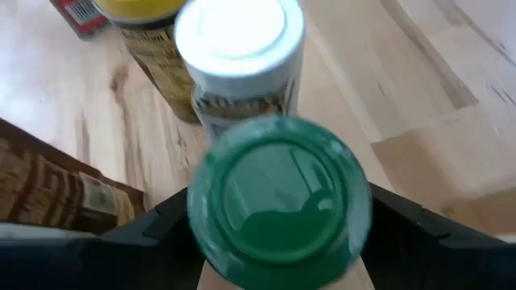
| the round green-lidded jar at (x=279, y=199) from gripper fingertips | 4 centimeters. |
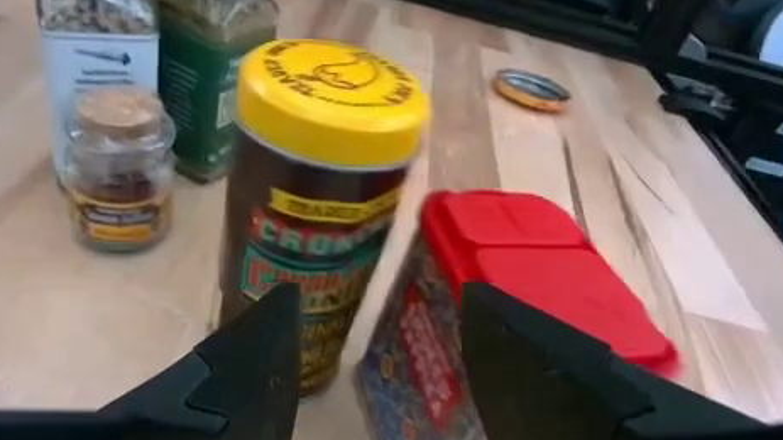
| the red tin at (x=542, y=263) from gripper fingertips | 6 centimeters. |
